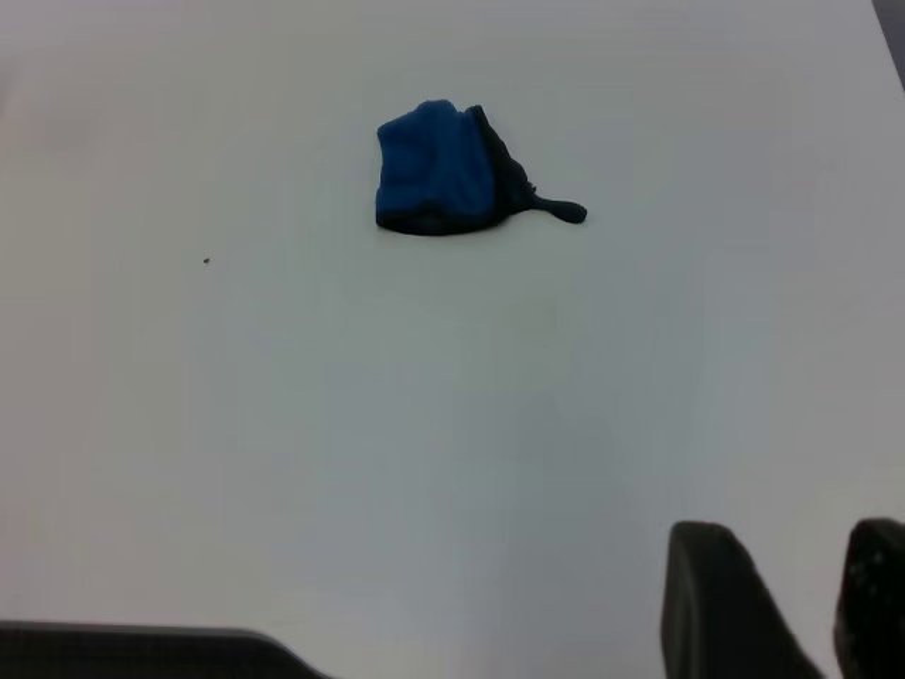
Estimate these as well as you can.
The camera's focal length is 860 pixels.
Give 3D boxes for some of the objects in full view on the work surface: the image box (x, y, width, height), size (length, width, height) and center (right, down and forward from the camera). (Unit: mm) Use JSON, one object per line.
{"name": "blue cloth", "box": [376, 100, 119, 124], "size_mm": [98, 85, 18], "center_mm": [-13, -129, 629]}

